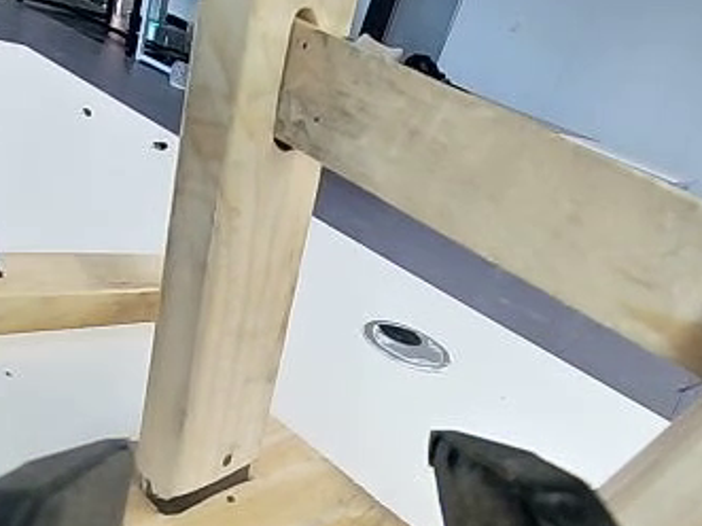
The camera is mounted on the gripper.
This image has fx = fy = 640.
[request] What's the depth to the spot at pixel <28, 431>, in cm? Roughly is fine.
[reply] 21 cm
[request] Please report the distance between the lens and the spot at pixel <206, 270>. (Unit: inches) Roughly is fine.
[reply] 6 in
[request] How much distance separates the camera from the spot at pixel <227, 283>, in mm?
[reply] 168 mm
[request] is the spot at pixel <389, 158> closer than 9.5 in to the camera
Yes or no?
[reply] yes
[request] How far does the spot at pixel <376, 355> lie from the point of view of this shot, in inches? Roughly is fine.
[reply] 15 in
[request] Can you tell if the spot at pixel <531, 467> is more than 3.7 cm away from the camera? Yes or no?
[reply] yes
